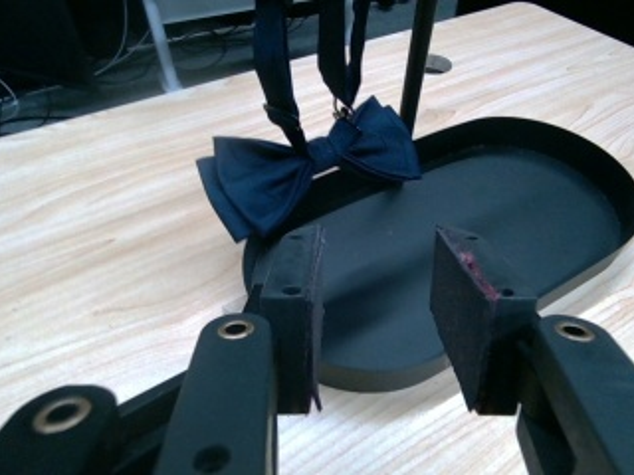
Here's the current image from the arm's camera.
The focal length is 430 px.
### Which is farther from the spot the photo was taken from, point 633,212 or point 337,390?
point 633,212

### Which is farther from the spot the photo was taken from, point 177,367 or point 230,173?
point 177,367

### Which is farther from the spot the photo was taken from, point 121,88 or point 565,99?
point 121,88

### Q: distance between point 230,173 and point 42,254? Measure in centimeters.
approx. 18.4 centimeters

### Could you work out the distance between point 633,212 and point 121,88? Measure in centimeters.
approx. 174.3 centimeters

